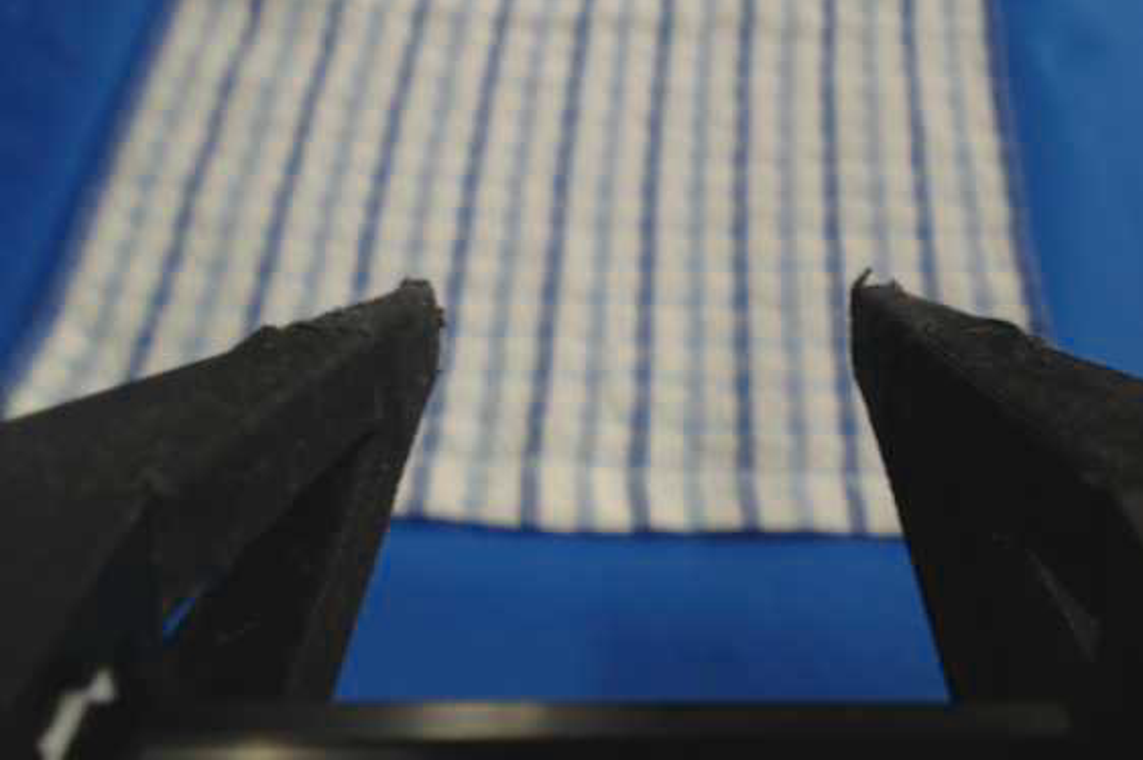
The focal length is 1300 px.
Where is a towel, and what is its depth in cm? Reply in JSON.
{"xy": [625, 64], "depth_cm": 40.3}
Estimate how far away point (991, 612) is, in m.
0.127
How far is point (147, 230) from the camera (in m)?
0.361
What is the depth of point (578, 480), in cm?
32.1
